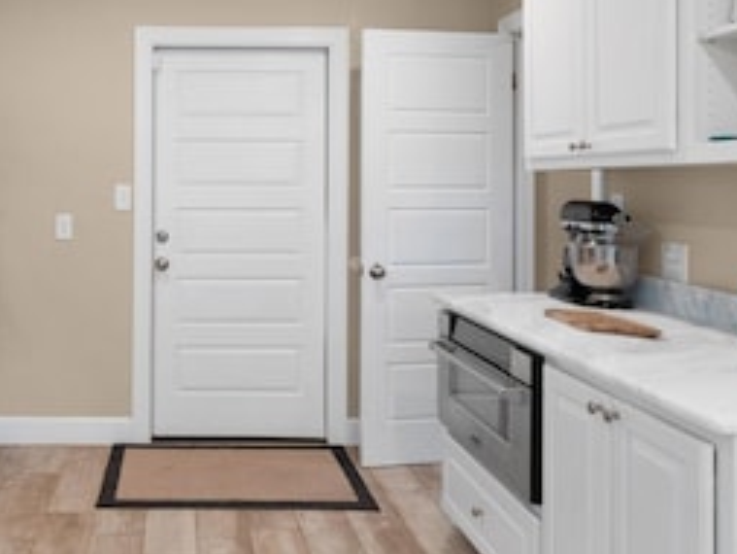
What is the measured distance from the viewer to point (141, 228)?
396 centimetres

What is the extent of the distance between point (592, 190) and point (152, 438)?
2351 mm

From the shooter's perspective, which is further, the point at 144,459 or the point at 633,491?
the point at 144,459

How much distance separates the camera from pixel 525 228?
166 inches

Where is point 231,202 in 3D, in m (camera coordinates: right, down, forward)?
(-0.71, -0.38, 4.10)

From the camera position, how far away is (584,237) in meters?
3.17

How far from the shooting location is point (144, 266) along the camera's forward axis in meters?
3.99

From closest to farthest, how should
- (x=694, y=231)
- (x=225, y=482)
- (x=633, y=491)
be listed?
(x=633, y=491)
(x=694, y=231)
(x=225, y=482)

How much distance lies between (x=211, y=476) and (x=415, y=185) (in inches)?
64.9

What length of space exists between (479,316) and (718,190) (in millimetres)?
808

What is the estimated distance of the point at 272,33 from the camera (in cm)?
398

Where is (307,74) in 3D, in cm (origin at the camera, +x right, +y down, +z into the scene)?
(-32, -104, 411)

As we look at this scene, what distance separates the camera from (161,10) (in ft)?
12.7

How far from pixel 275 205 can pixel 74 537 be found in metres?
1.86

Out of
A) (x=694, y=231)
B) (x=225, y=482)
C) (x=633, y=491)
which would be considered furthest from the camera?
(x=225, y=482)

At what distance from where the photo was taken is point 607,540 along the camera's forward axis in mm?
2195

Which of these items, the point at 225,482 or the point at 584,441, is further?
the point at 225,482

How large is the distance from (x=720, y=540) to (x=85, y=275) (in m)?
2.99

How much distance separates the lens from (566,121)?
2969 mm

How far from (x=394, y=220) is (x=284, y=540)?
1541 millimetres

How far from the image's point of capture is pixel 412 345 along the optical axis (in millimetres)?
4080

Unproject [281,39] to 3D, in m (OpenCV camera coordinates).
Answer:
(-0.44, -1.19, 4.00)

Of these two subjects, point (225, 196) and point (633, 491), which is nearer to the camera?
point (633, 491)
